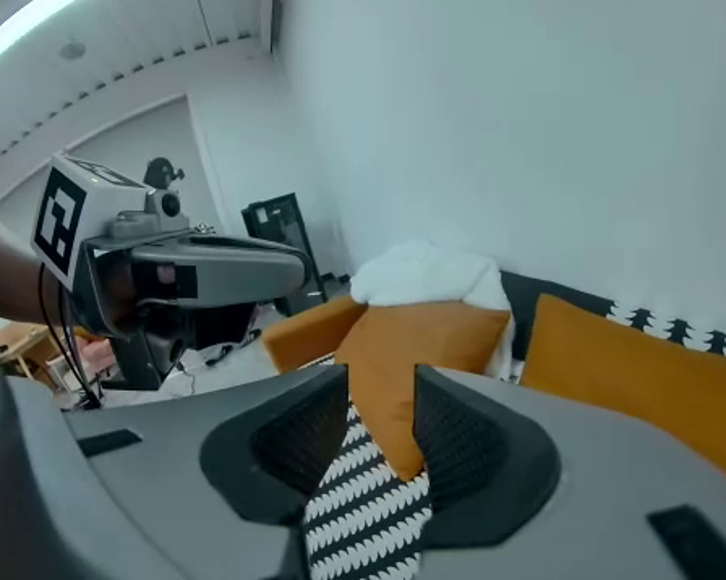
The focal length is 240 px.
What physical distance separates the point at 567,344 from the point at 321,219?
2481mm

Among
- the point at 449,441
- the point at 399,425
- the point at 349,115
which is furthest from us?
the point at 349,115

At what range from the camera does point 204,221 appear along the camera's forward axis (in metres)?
2.343

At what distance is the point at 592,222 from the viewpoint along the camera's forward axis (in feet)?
1.015

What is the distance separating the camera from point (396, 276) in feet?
2.393

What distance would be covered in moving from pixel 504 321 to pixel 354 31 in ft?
3.874

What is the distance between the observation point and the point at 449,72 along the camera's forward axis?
426mm

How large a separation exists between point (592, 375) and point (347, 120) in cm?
135.5

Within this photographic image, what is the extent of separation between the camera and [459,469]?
83mm

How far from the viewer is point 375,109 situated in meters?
0.801

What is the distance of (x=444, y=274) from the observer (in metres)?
0.599

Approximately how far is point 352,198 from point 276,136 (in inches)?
57.84

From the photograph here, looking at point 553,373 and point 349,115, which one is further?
point 349,115

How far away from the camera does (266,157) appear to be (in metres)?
2.220

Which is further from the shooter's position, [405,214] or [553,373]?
[405,214]

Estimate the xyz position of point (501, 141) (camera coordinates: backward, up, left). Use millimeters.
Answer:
(-409, 306, -294)

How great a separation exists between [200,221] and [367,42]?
8.094 feet

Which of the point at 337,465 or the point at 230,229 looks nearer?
the point at 337,465

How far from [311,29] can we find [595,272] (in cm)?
185.0

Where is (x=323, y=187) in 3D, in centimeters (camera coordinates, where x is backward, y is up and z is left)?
(-214.6, 95.4, 38.4)

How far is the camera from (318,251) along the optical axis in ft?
8.691

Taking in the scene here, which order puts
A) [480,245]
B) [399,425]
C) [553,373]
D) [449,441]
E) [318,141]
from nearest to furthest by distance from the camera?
[449,441]
[553,373]
[399,425]
[480,245]
[318,141]

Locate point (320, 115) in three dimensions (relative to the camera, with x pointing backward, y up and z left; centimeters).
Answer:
(-146.4, 122.7, 32.8)
